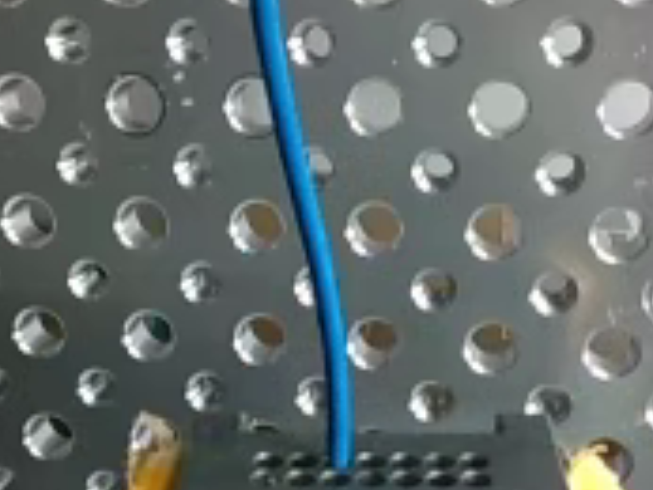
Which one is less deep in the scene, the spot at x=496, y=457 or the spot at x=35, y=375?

the spot at x=496, y=457

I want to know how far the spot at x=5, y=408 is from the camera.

approximately 8.2 in

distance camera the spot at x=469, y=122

approximately 7.3 in

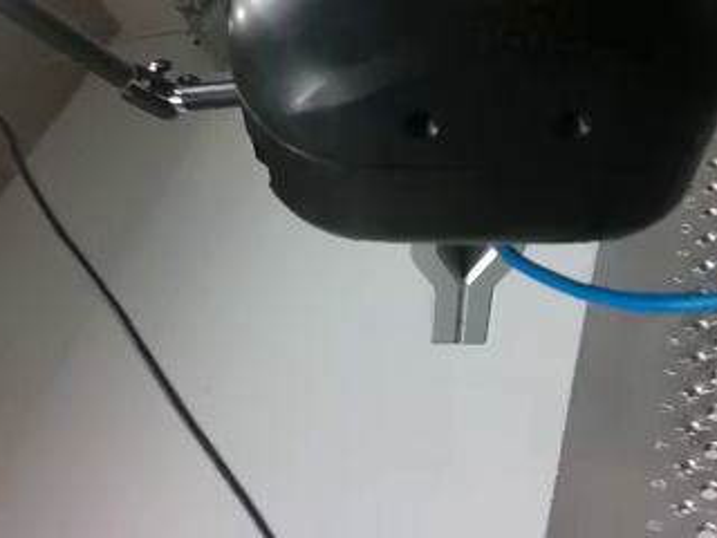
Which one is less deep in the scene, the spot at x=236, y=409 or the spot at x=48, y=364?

the spot at x=236, y=409

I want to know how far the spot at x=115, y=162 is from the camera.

approximately 84.8 in

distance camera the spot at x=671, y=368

approximately 13.7 in

